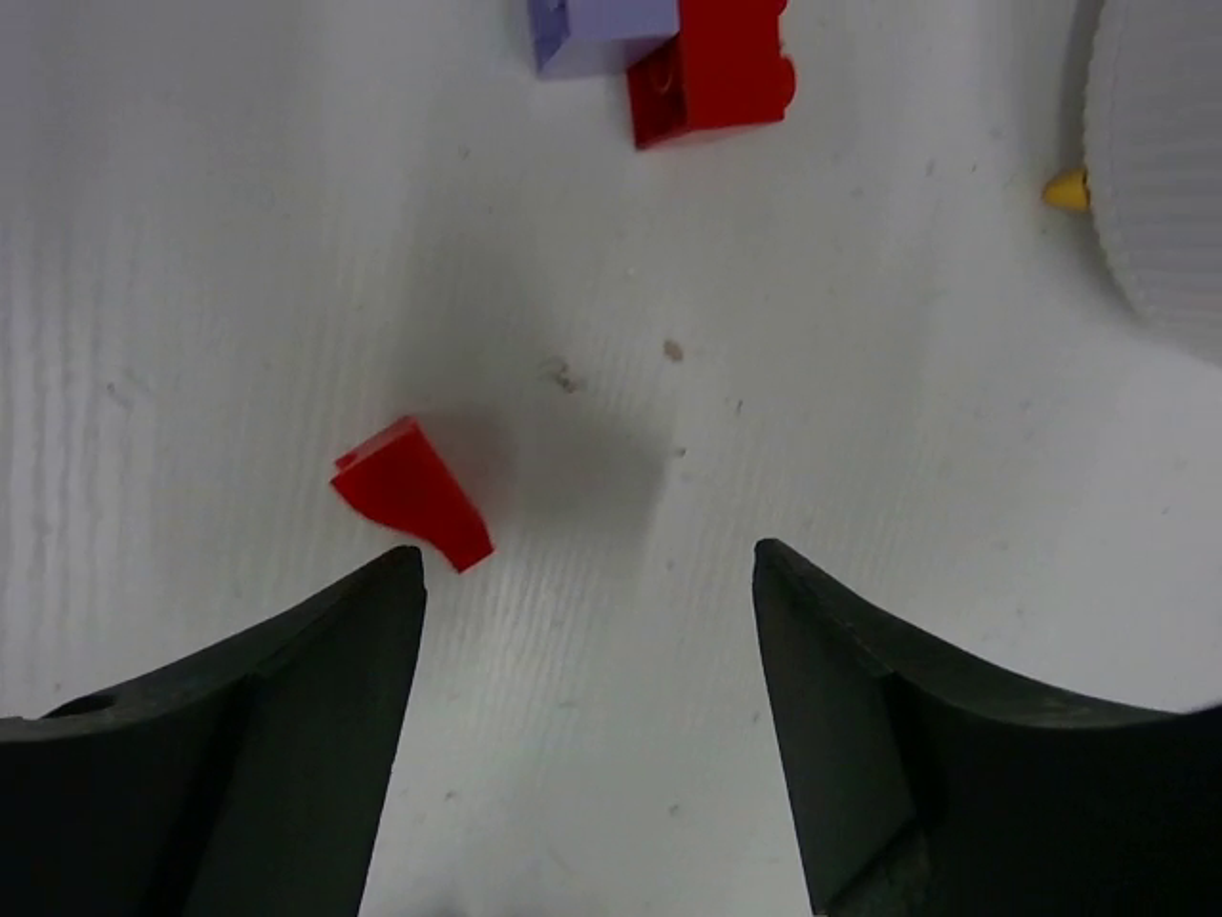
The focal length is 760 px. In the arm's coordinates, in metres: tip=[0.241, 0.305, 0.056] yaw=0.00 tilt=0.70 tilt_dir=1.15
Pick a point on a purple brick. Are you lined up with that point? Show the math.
Purple brick: at (583, 37)
Where the gripper would land if lowered vertically: (551, 516)
Offset right in the picture: about 0.001 m
Offset up in the picture: about 0.093 m
Picture right, in the arm's axes = (cos(yaw), sin(yaw)) = (cos(0.00), sin(0.00)) = (1.000, 0.000)
Picture up, in the arm's axes = (-sin(yaw), cos(yaw)) = (0.000, 1.000)
Move = offset right * picture right + offset up * picture up = 0.001 * (1.000, 0.000) + 0.093 * (0.000, 1.000) = (0.001, 0.093) m
New position = tip + move = (0.241, 0.305) + (0.001, 0.093) = (0.242, 0.398) m
Distance to move = sqrt(0.001^2 + 0.093^2) = 0.093 m
Lined up (within 0.02 m)? 0.093 >= 0.02, so no
